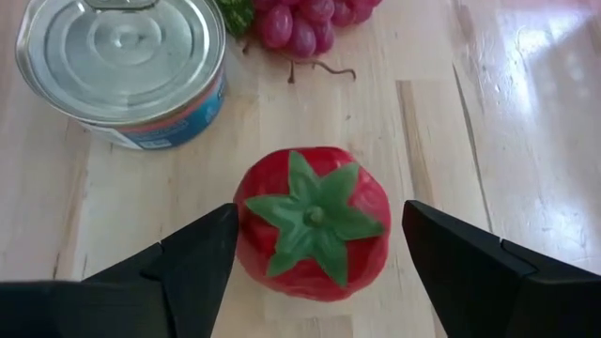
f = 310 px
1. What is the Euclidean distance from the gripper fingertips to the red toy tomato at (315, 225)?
0.7 centimeters
